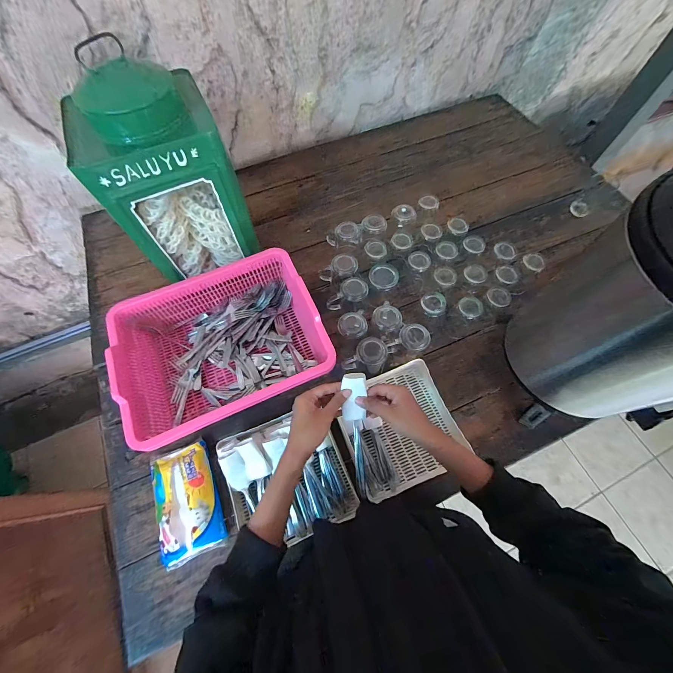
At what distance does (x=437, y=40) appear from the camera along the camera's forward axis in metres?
0.877

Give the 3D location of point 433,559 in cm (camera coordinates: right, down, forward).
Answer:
(13.4, 30.6, 40.4)

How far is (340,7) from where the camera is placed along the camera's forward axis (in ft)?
2.399

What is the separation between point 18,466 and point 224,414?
4.267 feet

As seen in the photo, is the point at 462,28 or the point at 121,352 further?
the point at 462,28

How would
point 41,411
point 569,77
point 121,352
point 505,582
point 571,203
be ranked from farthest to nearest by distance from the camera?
point 41,411
point 569,77
point 571,203
point 121,352
point 505,582

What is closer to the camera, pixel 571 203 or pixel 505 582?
pixel 505 582

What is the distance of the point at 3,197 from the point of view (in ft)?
2.631

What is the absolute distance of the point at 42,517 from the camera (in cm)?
80.7

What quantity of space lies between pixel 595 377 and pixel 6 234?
148.0 centimetres

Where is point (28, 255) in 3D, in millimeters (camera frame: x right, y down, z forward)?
(-1002, -263, 956)

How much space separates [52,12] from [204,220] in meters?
0.471

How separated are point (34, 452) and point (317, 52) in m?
1.757

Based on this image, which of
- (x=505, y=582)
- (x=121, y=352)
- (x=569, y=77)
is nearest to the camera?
(x=505, y=582)

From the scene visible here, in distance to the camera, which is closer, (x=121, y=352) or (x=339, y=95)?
(x=121, y=352)

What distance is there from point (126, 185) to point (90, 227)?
0.502 metres

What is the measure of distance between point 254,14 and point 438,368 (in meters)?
0.922

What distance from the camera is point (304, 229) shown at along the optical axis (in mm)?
857

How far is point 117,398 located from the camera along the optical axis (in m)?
0.511

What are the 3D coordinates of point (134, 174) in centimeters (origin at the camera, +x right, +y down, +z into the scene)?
(-32.8, -26.3, 47.8)

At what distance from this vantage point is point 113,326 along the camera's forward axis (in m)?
0.574

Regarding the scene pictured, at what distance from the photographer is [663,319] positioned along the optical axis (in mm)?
321

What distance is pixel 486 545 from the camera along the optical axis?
15.20 inches
